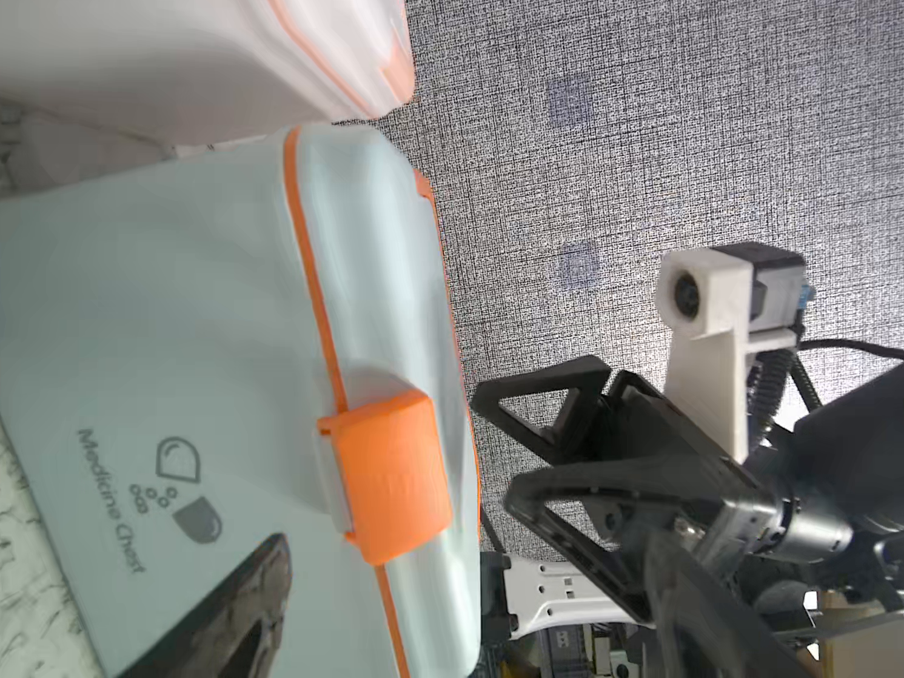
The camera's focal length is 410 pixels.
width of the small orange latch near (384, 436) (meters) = 0.031
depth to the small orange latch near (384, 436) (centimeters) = 12.2
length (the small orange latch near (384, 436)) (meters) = 0.045
